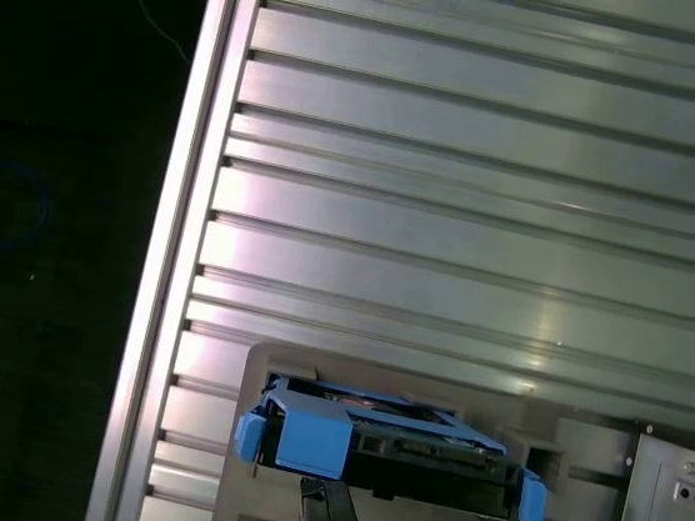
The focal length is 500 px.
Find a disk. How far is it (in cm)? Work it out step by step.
Pixel: (395, 442)
Opposite edges: (239, 416), (541, 480)
Span in pixels = sqrt((541 - 239)^2 + (480 - 416)^2) = 309 px
Real span ≈ 11.7 cm
Distance = focal length * real span / span in pixels = 500 * 11.7 / 309 = 18.9 cm
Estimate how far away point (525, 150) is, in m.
0.35
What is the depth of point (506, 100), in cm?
34.8
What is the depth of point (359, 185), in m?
0.35
